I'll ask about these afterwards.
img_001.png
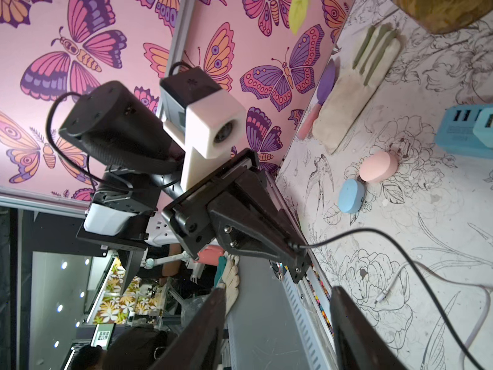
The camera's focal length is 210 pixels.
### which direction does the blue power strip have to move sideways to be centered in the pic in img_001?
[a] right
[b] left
[b] left

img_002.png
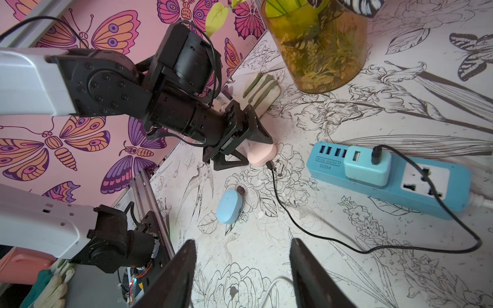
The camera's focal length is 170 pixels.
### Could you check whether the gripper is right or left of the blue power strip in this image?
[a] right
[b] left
[b] left

